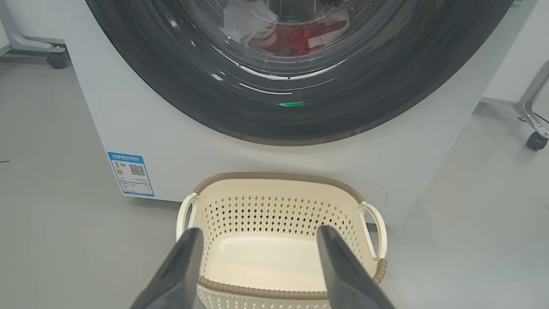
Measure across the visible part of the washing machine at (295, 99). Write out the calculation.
True size ≈ 53.9 cm
Endpoints: (85, 99), (480, 99)
Size in pixels = 480 - 85 = 395 px
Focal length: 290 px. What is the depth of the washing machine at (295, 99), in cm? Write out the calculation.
Depth = focal length · true size / size in pixels = 290 · 53.9 / 395 = 39.6 cm
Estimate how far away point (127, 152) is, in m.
0.49
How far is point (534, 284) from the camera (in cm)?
52.0
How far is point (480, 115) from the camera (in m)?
0.95
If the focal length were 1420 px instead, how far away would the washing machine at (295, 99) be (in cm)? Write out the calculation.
Depth = focal length · true size / size in pixels = 1420 · 53.9 / 395 = 193.8 cm
